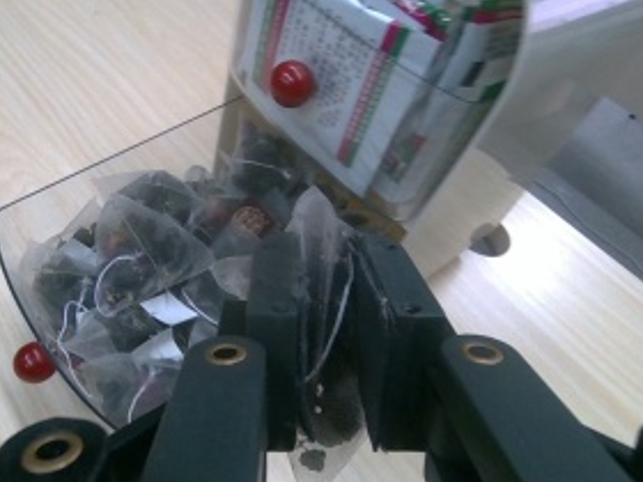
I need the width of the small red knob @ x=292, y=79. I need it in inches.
The small red knob @ x=292, y=79: about 0.6 inches.

